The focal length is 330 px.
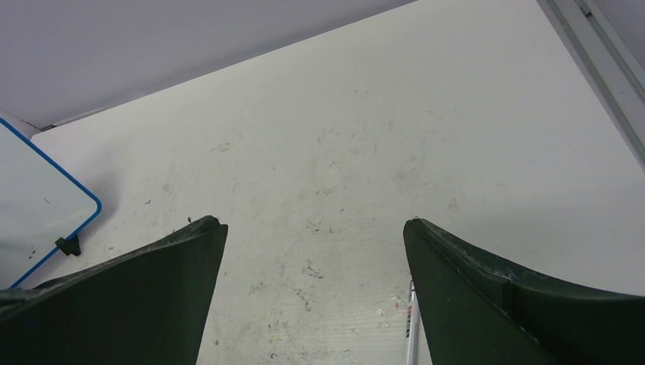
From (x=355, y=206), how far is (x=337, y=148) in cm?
9.7

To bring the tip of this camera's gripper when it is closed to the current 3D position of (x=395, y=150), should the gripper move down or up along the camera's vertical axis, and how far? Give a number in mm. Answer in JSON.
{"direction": "up", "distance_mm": 60}

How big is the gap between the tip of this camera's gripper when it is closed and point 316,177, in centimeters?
31.0

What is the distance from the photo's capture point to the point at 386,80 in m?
0.496

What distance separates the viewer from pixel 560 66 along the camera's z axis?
405mm

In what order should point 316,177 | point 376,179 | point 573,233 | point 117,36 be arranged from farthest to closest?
point 117,36 → point 316,177 → point 376,179 → point 573,233

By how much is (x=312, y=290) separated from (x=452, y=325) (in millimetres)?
304

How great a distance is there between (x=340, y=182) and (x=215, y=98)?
0.334 metres

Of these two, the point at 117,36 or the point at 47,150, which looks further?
the point at 47,150

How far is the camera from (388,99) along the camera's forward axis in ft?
1.568

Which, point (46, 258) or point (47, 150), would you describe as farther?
point (47, 150)

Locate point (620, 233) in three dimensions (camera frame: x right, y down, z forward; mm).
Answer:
(280, 48, 304)

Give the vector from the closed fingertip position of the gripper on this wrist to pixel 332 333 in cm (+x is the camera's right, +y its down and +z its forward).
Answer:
(1.6, 14.5, 20.5)

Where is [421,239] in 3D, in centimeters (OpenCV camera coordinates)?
(3.8, 2.2, 12.4)

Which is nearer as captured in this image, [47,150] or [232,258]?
[232,258]

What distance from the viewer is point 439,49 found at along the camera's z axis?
0.487 meters

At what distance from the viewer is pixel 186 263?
0.346 feet

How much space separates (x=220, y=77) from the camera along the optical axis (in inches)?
25.66

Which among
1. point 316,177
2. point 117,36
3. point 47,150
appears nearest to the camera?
point 316,177

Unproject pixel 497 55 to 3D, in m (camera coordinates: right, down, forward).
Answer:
(0.242, -0.173, 0.447)

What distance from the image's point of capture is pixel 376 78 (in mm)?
506

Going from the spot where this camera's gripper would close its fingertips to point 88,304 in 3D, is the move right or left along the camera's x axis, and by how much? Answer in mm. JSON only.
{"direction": "left", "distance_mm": 42}

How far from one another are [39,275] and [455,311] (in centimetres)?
72.4

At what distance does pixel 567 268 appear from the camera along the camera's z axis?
306 mm

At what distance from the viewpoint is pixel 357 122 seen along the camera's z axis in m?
0.479

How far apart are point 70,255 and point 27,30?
0.418 meters

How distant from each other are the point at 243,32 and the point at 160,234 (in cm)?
38.4
